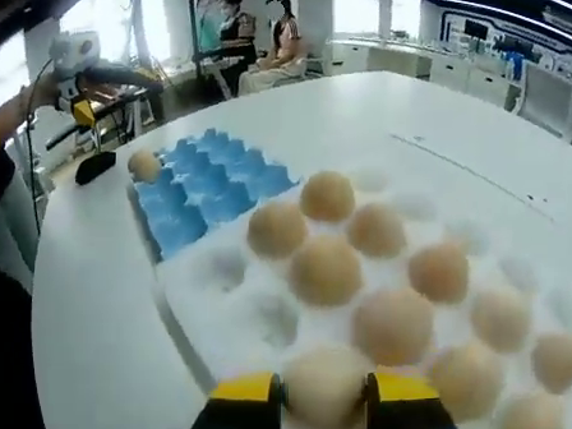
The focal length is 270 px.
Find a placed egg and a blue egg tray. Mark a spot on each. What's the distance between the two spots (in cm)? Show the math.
Placed egg: pixel (324, 268), depth ≈ 15.6 cm
Blue egg tray: pixel (213, 179), depth ≈ 26.1 cm
Offset in the image plane ≈ 14.4 cm
Depth offset = 26.1 − 15.6 = 10.5 cm
Distance = √(offset in the image plane² + depth offset²) = √(14.4² + 10.5²) = 17.8 cm
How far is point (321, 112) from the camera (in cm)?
47.4
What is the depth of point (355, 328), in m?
0.141
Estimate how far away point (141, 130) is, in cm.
146.7
